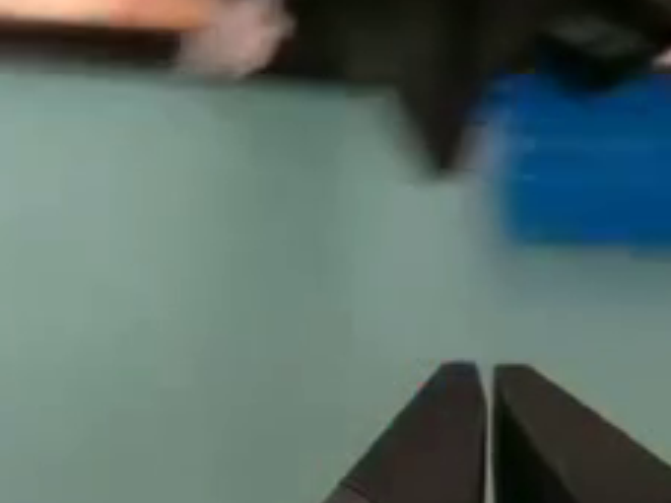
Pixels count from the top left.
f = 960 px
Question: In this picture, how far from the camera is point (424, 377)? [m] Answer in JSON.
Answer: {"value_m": 0.516}

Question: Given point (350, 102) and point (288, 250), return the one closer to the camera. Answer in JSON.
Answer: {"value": "point (288, 250)"}

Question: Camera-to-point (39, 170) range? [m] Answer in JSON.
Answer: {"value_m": 0.638}

